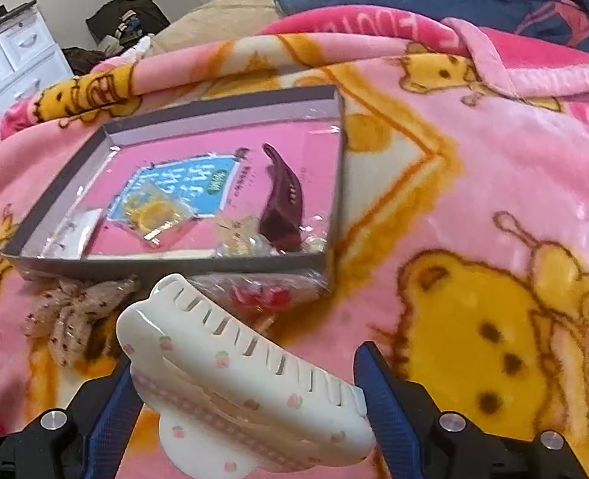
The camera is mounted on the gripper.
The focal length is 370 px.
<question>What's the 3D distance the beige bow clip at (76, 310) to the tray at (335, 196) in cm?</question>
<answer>20.4 cm</answer>
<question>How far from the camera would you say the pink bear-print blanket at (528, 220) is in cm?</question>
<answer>23.1 cm</answer>
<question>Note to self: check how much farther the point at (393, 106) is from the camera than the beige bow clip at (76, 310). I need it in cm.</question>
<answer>13.3 cm</answer>
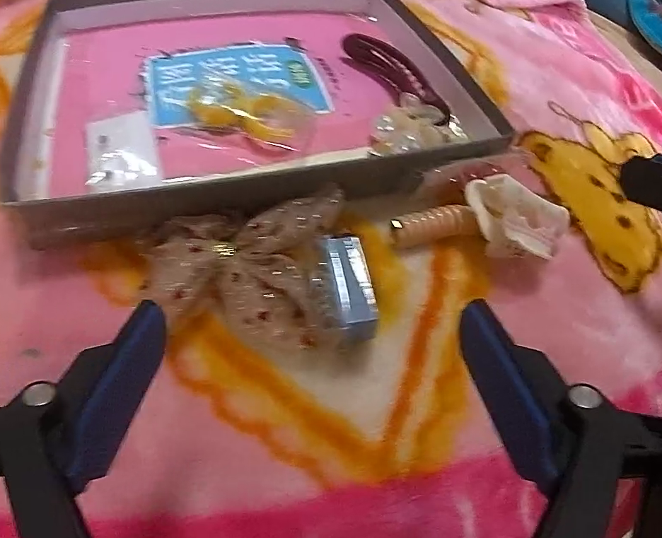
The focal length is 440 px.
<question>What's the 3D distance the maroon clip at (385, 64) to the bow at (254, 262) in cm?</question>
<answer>19.9 cm</answer>
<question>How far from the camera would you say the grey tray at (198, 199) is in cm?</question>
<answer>19.4 cm</answer>
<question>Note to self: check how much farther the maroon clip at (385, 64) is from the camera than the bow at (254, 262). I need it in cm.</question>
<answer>10.5 cm</answer>
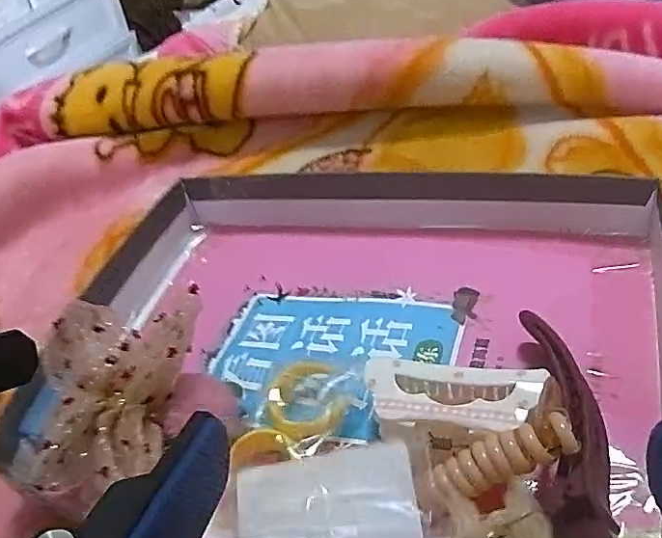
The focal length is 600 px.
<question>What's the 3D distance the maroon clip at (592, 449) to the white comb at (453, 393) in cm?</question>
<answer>5.9 cm</answer>
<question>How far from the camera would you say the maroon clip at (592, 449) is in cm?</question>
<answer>18.5 cm</answer>
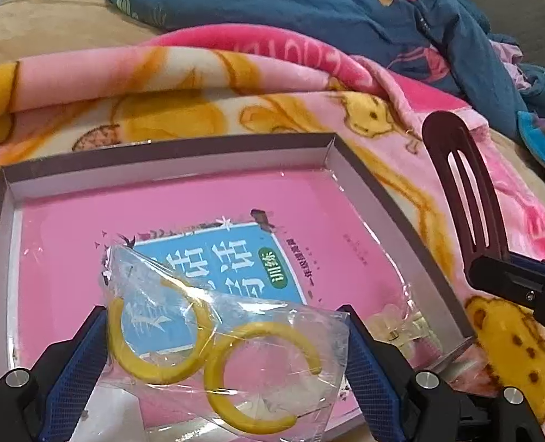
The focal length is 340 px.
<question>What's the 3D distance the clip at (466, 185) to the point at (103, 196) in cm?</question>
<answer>26.0 cm</answer>
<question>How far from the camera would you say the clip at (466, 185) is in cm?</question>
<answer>17.8 cm</answer>
